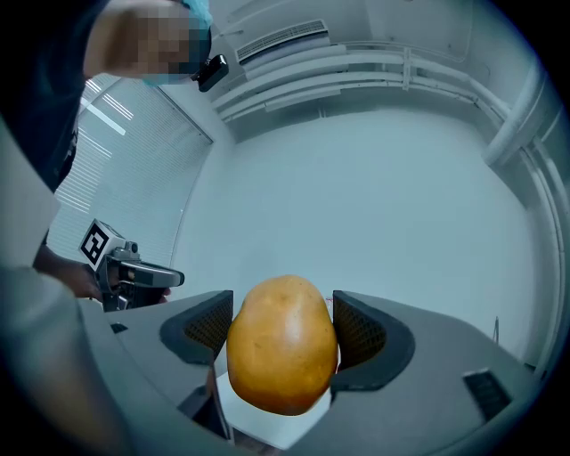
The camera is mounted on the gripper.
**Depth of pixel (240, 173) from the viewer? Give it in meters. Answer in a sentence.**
Pixel (240, 173) has a depth from the camera of 1.379 m.

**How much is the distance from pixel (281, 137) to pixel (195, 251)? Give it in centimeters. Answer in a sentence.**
Going straight from pixel (281, 137) to pixel (195, 251) covers 149.2 cm.

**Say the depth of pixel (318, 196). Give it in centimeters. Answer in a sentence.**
From the viewpoint of this photo, pixel (318, 196) is 94.6 cm away.

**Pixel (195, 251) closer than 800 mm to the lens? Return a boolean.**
False

